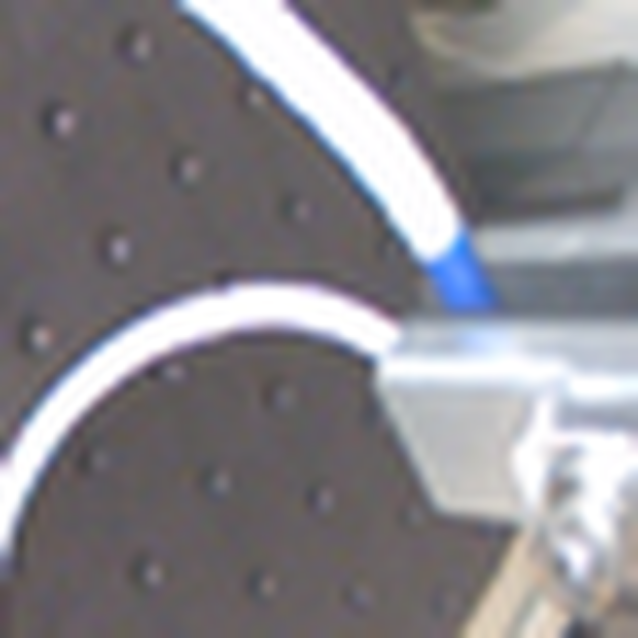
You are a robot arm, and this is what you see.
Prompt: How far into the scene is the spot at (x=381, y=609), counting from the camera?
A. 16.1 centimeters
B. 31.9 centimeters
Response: B

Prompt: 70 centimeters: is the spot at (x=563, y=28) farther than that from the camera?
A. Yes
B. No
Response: A

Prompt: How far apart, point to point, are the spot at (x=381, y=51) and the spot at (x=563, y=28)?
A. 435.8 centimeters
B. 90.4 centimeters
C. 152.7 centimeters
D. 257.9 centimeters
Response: B

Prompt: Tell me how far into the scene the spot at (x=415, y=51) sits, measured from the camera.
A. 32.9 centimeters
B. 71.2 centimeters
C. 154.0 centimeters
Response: A

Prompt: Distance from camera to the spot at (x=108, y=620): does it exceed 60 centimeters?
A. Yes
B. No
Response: B

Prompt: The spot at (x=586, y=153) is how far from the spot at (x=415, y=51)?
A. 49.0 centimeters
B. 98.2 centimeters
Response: A

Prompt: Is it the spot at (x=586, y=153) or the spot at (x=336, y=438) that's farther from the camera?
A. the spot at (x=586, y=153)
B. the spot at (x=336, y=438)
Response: A

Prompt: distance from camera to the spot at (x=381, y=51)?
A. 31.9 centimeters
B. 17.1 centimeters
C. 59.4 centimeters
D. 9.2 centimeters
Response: A

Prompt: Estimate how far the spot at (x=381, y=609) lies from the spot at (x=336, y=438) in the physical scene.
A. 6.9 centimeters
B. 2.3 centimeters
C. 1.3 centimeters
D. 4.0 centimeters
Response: D

